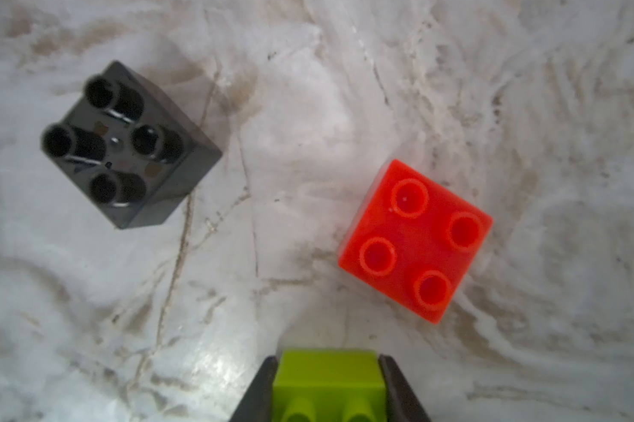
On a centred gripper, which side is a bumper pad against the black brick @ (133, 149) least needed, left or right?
right

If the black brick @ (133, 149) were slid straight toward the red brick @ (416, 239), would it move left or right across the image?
right

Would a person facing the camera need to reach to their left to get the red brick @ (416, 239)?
yes

